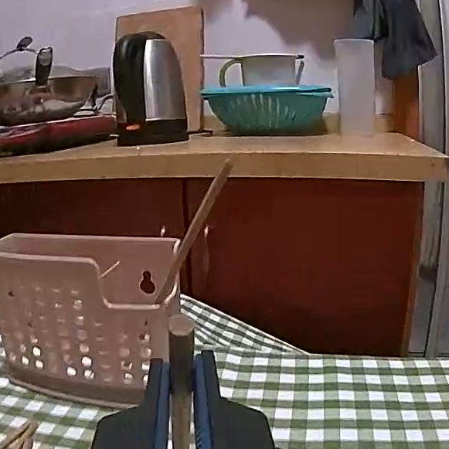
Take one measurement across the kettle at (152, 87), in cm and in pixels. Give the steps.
Actual size ≈ 14.1 cm
Edges: (113, 90), (183, 85)
Size in the image = √((183 - 113)² + (90 - 85)²) = 70 px
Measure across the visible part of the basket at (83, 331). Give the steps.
Actual size ≈ 15.7 cm
Edges: (76, 399), (81, 236)
Size in the image = √((81 - 76)² + (399 - 236)²) = 163 px
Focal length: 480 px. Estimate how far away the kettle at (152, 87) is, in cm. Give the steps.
Distance = focal length × actual size / size in the image = 480 × 14.1 / 70 = 96.7 cm
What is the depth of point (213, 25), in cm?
118.9
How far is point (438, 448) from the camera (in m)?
0.32
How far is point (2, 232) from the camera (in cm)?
89.3
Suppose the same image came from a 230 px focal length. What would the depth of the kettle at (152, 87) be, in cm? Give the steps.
Distance = focal length × actual size / size in the image = 230 × 14.1 / 70 = 46.3 cm
